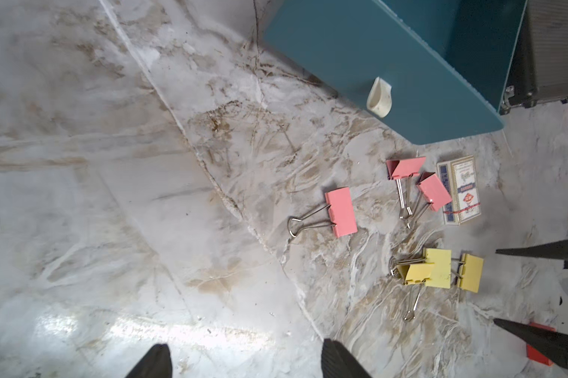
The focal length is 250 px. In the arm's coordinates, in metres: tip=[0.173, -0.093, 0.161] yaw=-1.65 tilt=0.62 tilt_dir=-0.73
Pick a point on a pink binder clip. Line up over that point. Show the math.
Pink binder clip: at (342, 219)
Where the gripper would land: (183, 273)
Error right in the image ≈ 0.176 m
Error up in the image ≈ 0.045 m
Image right, in the arm's axes = (cos(yaw), sin(yaw)) = (cos(-1.65), sin(-1.65)) = (-0.079, -0.997)
Image up, in the arm's axes = (-sin(yaw), cos(yaw)) = (0.997, -0.079)
Move = error right * image right + error up * image up = 0.176 * (-0.079, -0.997) + 0.045 * (0.997, -0.079) = (0.031, -0.179) m
New position = tip + move = (0.173, -0.093) + (0.031, -0.179) = (0.204, -0.272) m
Length of the move = sqrt(0.031^2 + (-0.179)^2) = 0.182 m
Already lined up (within 0.02 m)? 0.182 >= 0.02, so no
